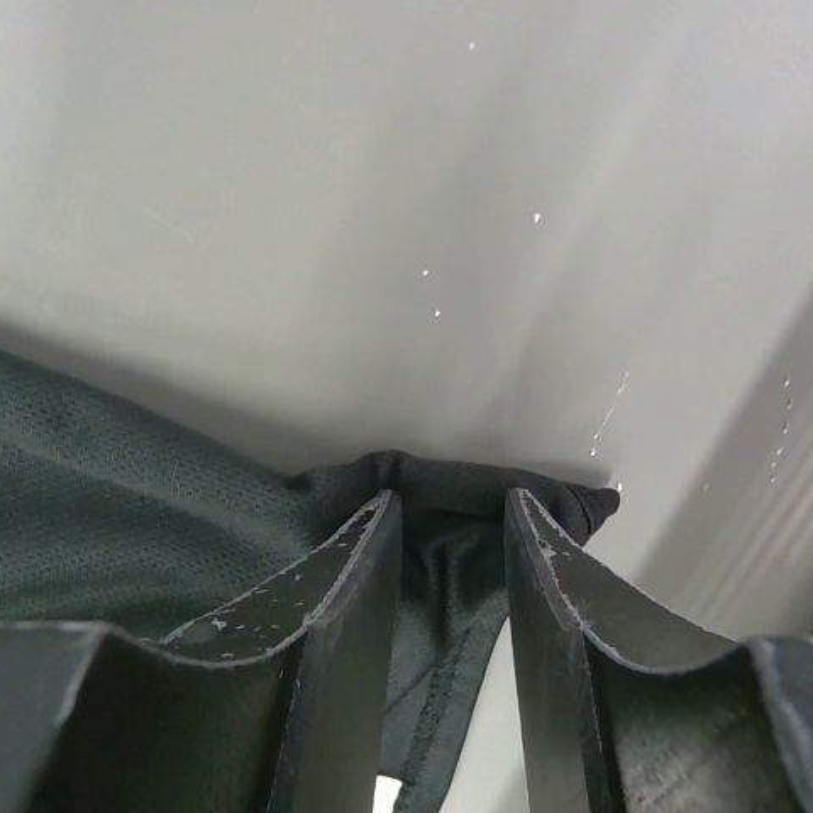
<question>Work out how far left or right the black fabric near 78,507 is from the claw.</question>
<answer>About 3.0 in left.</answer>
